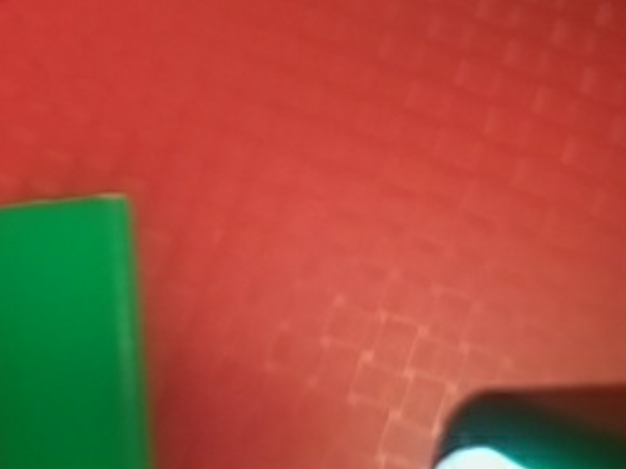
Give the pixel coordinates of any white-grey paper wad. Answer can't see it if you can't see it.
can't see it
Is there a green block in view? Yes or no?
Yes.
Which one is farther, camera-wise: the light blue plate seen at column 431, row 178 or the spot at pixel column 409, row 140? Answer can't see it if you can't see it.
can't see it
